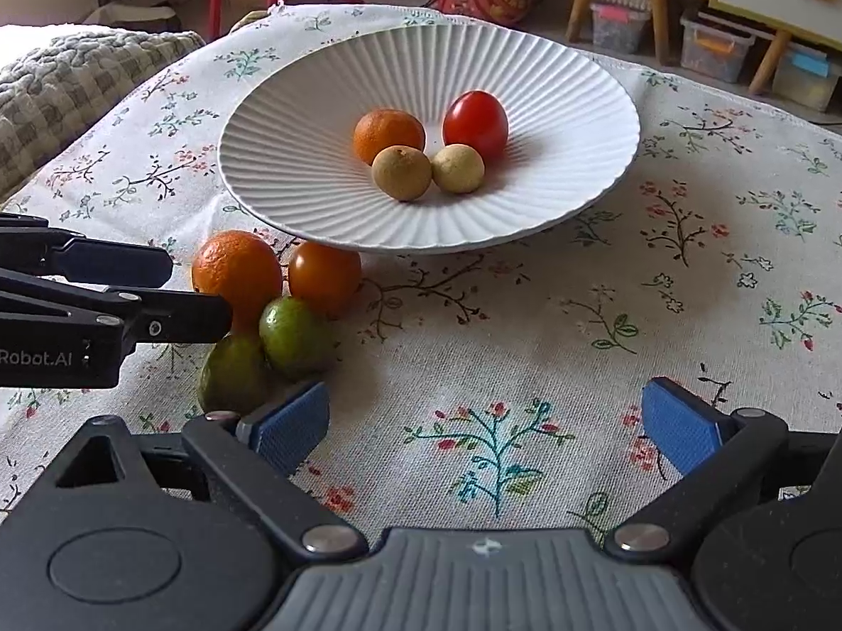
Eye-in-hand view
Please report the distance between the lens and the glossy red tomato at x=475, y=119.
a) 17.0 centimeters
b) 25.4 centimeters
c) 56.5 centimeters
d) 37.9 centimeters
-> b
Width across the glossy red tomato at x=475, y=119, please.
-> 3.2 centimeters
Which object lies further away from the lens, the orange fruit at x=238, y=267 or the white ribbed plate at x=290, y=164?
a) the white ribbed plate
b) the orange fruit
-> a
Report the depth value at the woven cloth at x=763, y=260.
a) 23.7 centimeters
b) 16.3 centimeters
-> a
